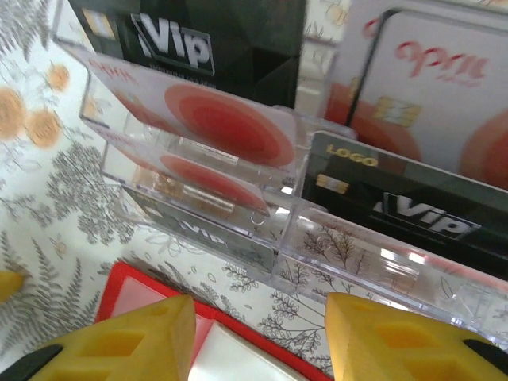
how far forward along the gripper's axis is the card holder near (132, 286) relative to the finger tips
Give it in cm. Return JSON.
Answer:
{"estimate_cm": 8.9}
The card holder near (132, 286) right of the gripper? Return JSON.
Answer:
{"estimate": false}
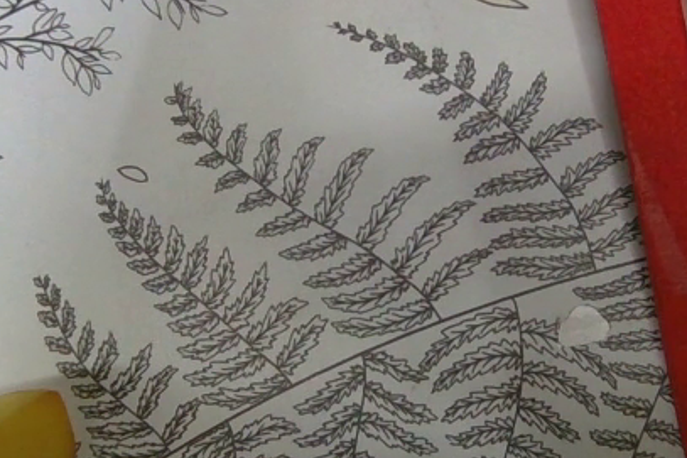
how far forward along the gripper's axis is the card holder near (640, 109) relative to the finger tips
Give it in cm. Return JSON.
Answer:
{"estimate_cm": 2.4}
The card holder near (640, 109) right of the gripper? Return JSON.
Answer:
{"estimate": true}
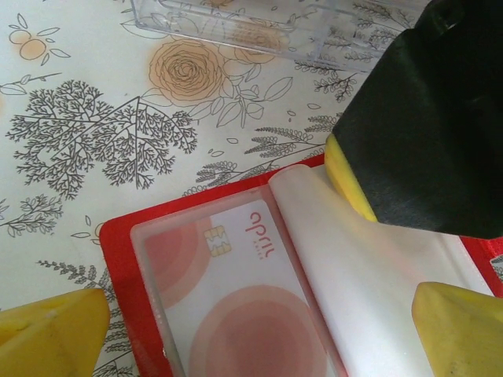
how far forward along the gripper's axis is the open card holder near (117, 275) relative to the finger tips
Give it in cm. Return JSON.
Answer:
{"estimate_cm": 2.3}
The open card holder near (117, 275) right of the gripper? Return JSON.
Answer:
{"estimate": false}
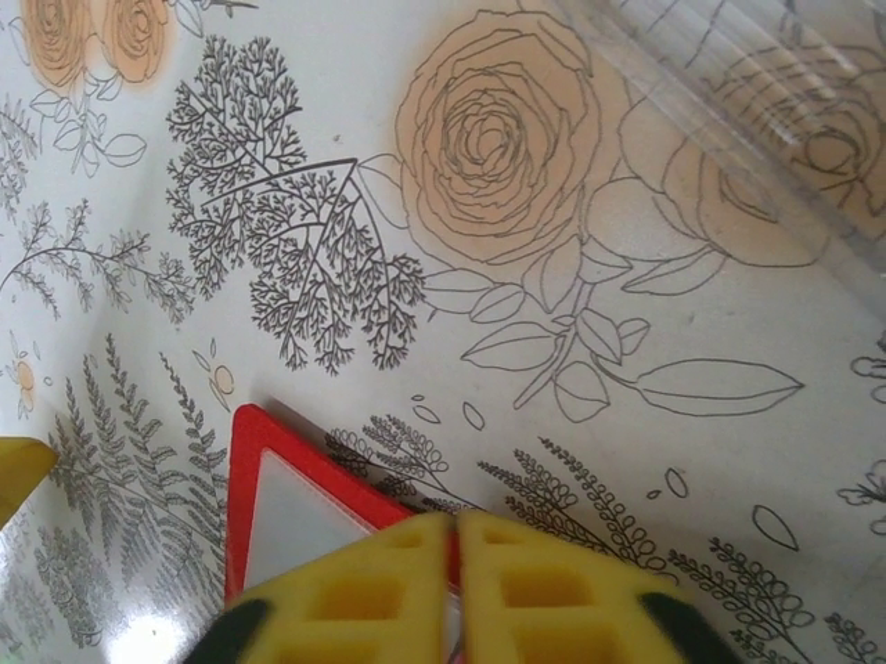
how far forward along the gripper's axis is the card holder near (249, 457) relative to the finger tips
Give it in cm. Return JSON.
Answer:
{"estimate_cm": 3.1}
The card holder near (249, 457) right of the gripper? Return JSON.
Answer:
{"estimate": false}
